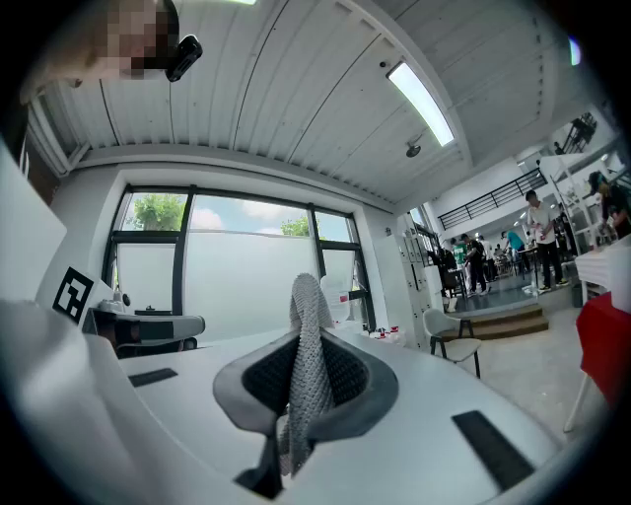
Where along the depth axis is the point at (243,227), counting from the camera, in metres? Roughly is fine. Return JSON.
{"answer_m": 1.75}
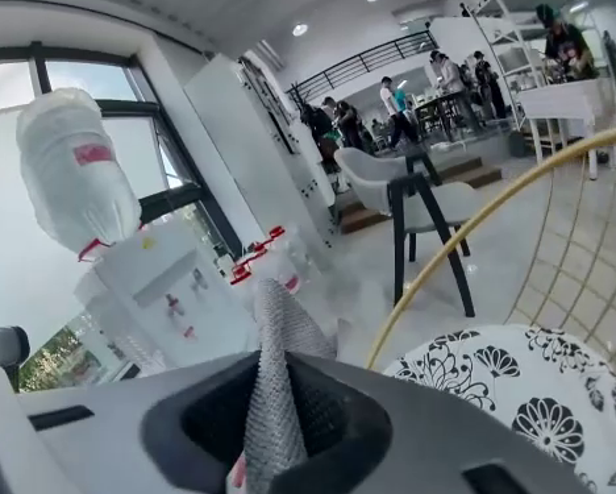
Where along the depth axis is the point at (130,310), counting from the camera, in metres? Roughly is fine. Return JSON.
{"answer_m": 0.29}
